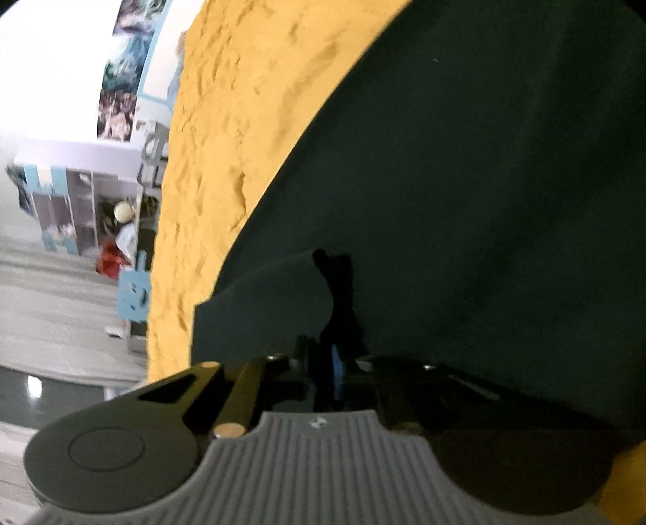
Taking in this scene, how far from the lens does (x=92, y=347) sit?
2171mm

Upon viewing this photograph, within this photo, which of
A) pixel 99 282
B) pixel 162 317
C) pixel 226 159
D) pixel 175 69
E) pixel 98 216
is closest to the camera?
pixel 226 159

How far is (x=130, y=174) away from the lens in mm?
1793

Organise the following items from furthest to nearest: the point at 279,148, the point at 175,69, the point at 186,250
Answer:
the point at 175,69
the point at 186,250
the point at 279,148

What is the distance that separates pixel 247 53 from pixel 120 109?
1649 mm

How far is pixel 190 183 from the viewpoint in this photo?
2.441 ft

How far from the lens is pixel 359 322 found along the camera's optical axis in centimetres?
12.6

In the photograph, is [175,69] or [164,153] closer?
[175,69]

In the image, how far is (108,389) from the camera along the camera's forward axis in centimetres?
223.9

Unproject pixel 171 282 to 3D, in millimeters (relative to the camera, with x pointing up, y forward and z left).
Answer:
(-30, 742, 405)

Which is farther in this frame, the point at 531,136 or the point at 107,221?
the point at 107,221

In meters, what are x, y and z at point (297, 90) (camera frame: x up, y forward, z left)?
(0.162, 0.234, 0.021)

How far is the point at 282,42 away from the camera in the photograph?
32.9 cm

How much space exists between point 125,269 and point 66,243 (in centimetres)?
113.7

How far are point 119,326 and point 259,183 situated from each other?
9.593ft

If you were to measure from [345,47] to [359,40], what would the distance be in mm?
18

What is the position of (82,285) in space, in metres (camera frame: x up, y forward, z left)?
(-0.146, 2.327, 2.411)

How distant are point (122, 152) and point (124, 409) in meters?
2.45

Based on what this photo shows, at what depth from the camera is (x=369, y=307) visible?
4.88 inches

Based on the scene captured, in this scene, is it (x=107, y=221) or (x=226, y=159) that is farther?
(x=107, y=221)

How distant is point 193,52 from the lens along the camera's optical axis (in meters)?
0.97

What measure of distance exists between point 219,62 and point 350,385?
1187 mm

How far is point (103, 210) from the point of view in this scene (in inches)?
82.11
